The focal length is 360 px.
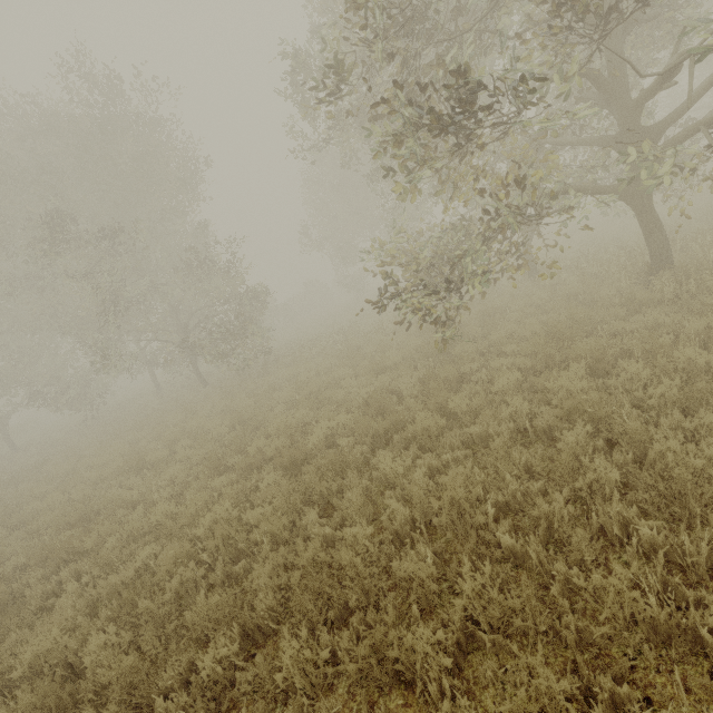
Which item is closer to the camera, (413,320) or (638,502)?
(638,502)

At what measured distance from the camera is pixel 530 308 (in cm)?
1084

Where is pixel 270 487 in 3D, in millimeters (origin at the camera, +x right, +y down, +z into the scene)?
(-1576, 2390, 6508)

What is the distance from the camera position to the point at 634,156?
603 cm

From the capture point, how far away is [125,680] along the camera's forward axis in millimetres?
3465

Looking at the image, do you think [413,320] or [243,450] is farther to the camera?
[413,320]

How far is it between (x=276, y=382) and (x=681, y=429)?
12.2m

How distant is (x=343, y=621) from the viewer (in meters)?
3.83

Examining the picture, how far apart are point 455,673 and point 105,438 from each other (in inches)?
769

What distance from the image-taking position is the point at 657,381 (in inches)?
196

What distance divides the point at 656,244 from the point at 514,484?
7946 mm

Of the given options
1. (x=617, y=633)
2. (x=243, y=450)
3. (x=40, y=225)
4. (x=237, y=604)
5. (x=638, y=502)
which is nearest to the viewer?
(x=617, y=633)

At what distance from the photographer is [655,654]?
2.63 m

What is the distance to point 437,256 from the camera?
818cm

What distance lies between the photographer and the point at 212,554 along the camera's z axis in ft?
17.9

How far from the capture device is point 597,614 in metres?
3.03

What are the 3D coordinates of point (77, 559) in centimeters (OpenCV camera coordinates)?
(-537, 391, 686)

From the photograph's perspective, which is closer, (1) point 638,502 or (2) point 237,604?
(1) point 638,502

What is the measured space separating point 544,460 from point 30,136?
2194 cm

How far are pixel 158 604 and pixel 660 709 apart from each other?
5.29m

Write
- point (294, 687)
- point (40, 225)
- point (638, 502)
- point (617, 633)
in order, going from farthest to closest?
1. point (40, 225)
2. point (638, 502)
3. point (294, 687)
4. point (617, 633)

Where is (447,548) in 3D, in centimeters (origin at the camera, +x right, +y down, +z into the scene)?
(108, 228, 422)

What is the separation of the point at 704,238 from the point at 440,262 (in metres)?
7.56
